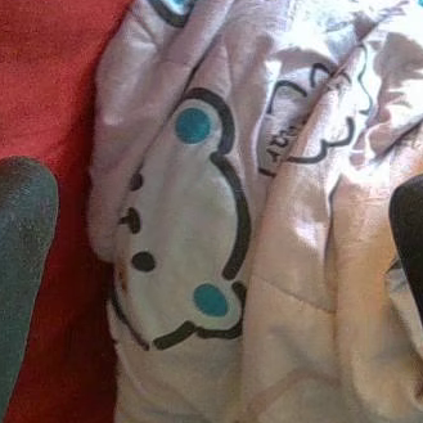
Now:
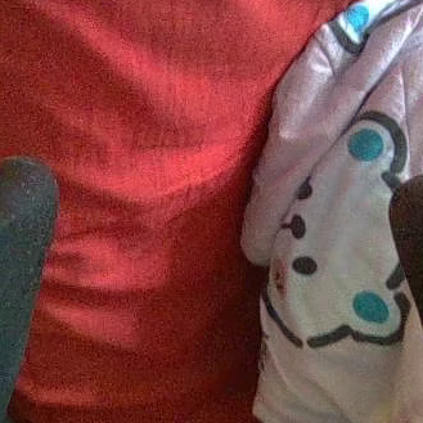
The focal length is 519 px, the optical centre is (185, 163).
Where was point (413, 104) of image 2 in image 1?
[238, 78]
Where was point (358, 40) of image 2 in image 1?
[180, 12]
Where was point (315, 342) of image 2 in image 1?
[162, 343]
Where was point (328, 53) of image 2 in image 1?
[148, 27]
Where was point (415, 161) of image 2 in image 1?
[244, 139]
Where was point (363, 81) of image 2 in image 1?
[188, 57]
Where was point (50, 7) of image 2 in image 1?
out of view
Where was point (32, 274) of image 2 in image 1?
on the gripper
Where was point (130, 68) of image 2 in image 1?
out of view
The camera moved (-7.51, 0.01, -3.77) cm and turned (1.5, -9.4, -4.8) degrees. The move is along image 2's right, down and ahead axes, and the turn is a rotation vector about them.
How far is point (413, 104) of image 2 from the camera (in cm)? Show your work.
Match in image 1: (238, 78)
Lens distortion: small
Corrected for the turn = (238, 78) rotated by (-1.5, 9.4, 4.8) degrees = (332, 98)
Disparity in x = 332 − 413 = -81 px
Pixels from centre = 332 − 185 = 147 px
Depth = (focal length × move right − pixels from centre × move ahead) ÷ disparity = (519 × (-7.51) − 147 × (-3.77)) ÷ (-81) = (-3897.69 − (-554.19)) ÷ (-81) = -3343.5 ÷ (-81) = 41.3 cm
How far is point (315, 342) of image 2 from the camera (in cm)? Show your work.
Match in image 1: (162, 343)
Lens distortion: small
Corrected for the turn = (162, 343) rotated by (-1.5, 9.4, 4.8) degrees = (232, 360)
Disparity in x = 232 − 315 = -83 px
Pixels from centre = 232 − 185 = 47 px
Depth = (focal length × move right − pixels from centre × move ahead) ÷ disparity = (519 × (-7.51) − 47 × (-3.77)) ÷ (-83) = (-3897.69 − (-177.19)) ÷ (-83) = -3720.5 ÷ (-83) = 44.8 cm
